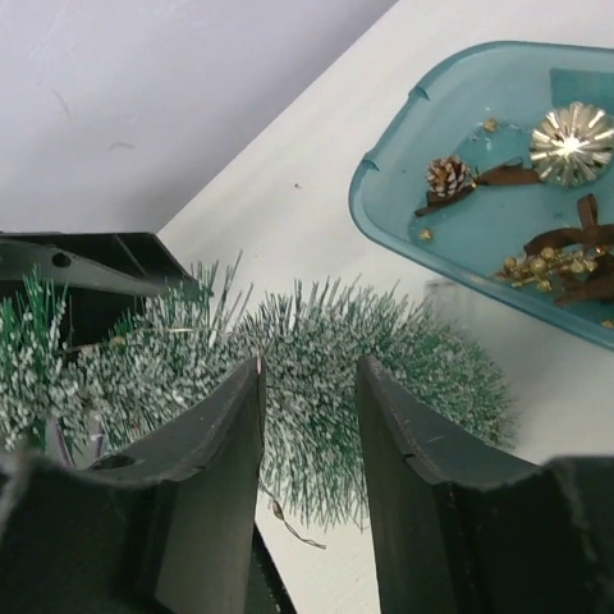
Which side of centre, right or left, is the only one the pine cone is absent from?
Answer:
Left.
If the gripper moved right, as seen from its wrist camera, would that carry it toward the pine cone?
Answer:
Yes.
